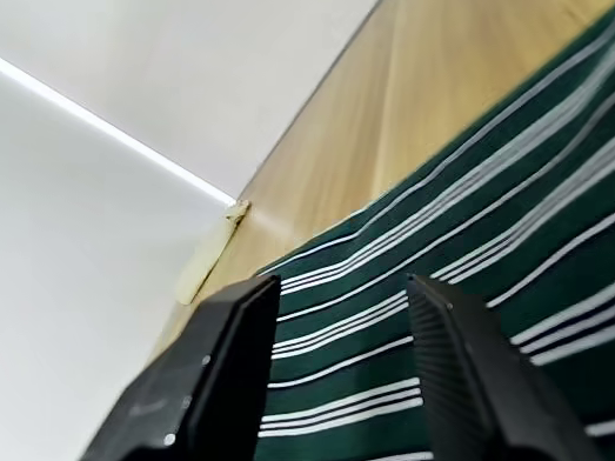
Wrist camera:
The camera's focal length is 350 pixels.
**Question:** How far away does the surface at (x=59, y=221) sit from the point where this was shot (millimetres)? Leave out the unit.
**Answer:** 731

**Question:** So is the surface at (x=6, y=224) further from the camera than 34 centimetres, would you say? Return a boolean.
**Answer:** true

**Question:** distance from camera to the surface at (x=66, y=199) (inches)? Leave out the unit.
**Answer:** 30.0

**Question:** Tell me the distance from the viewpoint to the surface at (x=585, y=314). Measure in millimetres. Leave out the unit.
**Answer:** 96

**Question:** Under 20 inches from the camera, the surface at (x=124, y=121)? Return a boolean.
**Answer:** false

